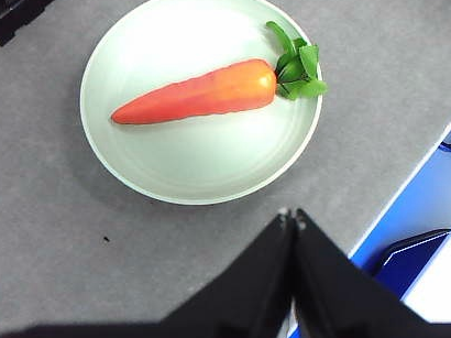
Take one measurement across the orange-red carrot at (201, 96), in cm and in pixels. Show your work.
Physical size ~ 14.0 cm
Edge pixels: (113, 119), (276, 78)
Size in the image = sqrt((276 - 113)**2 + (119 - 78)**2) = 168 px
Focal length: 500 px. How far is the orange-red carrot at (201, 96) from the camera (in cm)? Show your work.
Distance = focal length * physical size / size in the image = 500 * 14.0 / 168 = 41.7 cm
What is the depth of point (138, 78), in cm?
44.2
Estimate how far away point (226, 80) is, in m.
0.414
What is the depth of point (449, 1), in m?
0.488
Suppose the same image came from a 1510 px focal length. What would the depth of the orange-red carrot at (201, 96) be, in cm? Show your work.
Distance = focal length * physical size / size in the image = 1510 * 14.0 / 168 = 125.8 cm
